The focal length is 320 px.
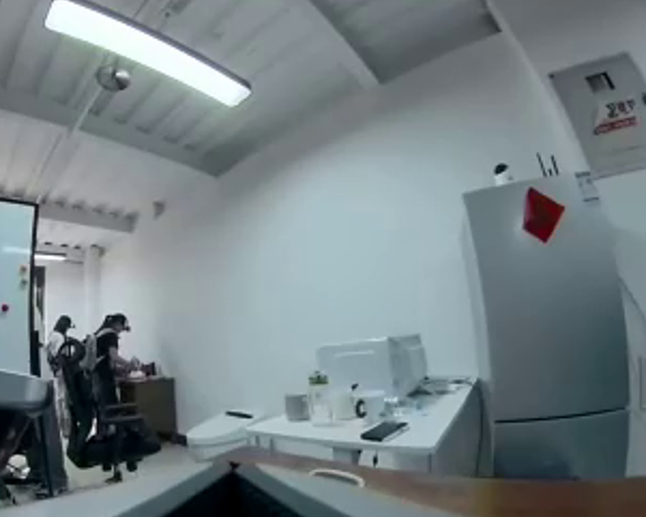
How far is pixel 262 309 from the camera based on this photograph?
2562 millimetres

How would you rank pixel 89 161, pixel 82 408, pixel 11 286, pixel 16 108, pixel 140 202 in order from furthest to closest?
pixel 140 202 > pixel 89 161 > pixel 16 108 > pixel 82 408 > pixel 11 286

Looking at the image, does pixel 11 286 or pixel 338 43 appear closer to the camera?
pixel 11 286

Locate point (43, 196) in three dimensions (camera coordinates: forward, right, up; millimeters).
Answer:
(3010, -3308, 896)

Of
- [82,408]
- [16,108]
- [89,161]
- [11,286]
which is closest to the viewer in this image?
[11,286]

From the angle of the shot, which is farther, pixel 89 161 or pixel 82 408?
pixel 89 161

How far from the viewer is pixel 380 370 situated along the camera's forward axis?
1123 millimetres

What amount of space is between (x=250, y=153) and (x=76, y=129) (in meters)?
1.549

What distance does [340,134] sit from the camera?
2.449 metres

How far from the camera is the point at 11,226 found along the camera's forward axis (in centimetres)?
97.1

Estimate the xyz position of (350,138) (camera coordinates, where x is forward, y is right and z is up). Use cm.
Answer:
(238.6, 22.0, 87.3)

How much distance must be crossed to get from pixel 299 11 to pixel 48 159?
273.8cm

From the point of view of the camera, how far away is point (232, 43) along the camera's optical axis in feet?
6.443

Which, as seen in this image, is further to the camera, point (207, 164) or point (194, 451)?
point (207, 164)

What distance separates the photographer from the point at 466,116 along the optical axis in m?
1.942

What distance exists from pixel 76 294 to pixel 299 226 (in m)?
4.388

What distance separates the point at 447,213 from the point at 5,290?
224.6cm

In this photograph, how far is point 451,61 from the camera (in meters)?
2.060

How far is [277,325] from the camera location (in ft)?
8.039

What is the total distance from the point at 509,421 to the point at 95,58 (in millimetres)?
2983

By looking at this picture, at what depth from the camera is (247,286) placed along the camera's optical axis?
270.2cm

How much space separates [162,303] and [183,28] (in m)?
2.830

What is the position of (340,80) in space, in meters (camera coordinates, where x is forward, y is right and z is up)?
(2.501, 0.180, 1.404)
